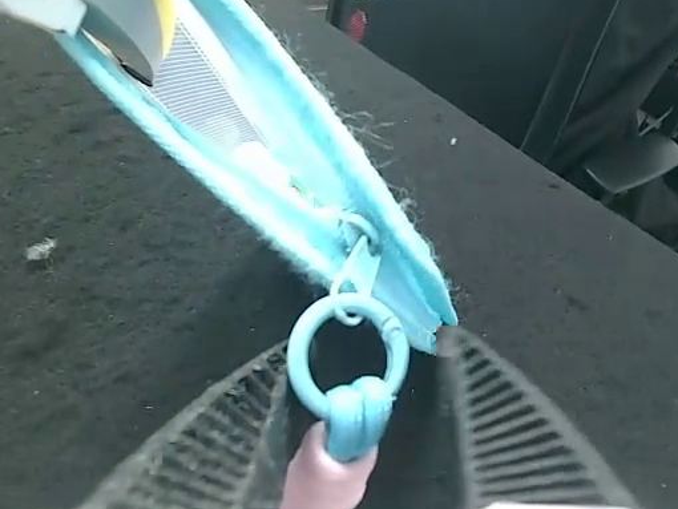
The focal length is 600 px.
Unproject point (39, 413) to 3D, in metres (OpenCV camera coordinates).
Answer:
(-0.108, 0.058, 0.225)

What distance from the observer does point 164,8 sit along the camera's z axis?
0.150 metres

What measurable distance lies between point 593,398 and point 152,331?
0.214 metres

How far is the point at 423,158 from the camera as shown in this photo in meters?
0.410

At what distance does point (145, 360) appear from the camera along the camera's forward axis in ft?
0.819

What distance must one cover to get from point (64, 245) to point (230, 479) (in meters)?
0.220

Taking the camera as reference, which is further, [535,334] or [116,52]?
[535,334]

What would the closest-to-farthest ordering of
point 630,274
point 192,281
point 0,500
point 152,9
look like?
point 152,9 < point 0,500 < point 192,281 < point 630,274

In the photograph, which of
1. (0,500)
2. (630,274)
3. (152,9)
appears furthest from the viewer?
(630,274)

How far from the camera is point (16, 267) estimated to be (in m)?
0.264

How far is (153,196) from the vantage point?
316mm

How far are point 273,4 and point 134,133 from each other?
23.1cm

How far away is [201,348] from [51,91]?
7.75 inches

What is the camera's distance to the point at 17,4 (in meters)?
0.120

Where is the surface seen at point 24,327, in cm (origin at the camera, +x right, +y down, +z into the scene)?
(-12.5, 2.9, 24.7)

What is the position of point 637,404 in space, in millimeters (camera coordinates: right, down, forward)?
(153, 77, 304)

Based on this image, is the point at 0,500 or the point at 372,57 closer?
the point at 0,500

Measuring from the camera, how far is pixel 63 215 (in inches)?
11.45

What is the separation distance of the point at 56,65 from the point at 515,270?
0.994 ft

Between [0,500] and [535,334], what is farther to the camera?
[535,334]

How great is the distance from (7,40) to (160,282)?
21.4cm

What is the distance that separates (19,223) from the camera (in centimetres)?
28.1

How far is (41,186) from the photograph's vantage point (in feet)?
0.987
